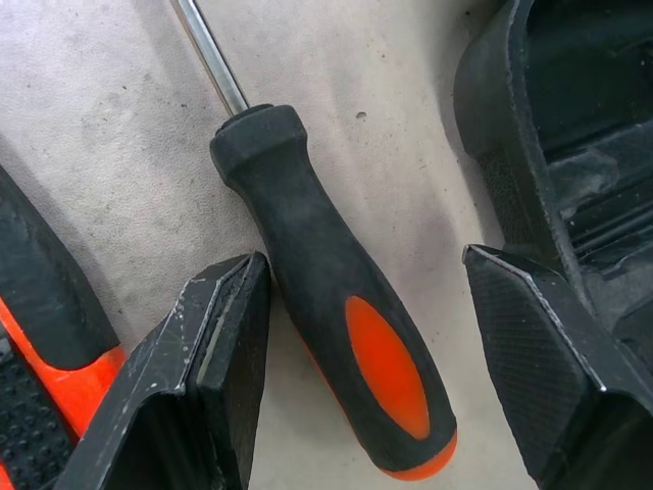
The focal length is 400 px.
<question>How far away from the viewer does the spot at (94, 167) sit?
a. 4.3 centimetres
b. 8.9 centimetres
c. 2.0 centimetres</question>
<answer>b. 8.9 centimetres</answer>
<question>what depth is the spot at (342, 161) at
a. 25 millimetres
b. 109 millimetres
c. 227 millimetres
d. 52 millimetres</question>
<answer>b. 109 millimetres</answer>
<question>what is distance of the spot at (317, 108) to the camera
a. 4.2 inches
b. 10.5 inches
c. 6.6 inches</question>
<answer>a. 4.2 inches</answer>
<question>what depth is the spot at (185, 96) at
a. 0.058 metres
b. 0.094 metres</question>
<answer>b. 0.094 metres</answer>
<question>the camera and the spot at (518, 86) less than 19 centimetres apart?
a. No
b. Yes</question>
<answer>b. Yes</answer>
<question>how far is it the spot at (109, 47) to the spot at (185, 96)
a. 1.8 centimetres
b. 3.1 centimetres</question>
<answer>a. 1.8 centimetres</answer>
